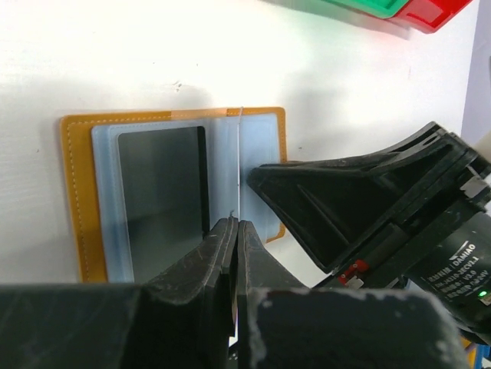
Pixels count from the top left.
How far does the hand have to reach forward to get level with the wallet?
4.0 centimetres
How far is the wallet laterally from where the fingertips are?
left 4.5 centimetres
